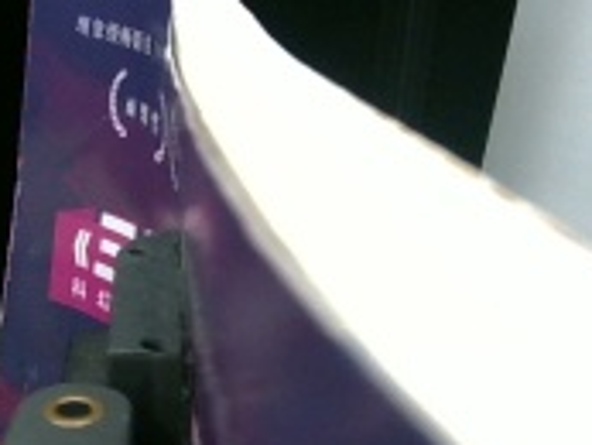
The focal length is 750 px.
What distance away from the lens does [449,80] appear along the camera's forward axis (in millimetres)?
1538

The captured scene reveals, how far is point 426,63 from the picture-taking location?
1.536 meters

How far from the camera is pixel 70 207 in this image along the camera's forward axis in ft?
0.563

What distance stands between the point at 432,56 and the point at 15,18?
2.630 ft

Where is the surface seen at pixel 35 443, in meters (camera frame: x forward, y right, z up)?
(0.071, -0.026, -0.022)

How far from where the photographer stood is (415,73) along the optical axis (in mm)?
1534

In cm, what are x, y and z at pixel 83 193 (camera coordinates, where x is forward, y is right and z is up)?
(16.9, -5.0, 0.7)

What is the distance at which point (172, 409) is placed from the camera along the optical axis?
90mm

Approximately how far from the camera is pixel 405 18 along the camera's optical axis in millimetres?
1486

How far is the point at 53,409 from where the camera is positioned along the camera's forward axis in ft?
0.253

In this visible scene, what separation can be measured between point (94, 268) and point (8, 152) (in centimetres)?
123.5

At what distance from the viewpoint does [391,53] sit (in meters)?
1.532

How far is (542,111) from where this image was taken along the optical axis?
1.705m

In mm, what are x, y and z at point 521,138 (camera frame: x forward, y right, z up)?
(1762, 483, 183)
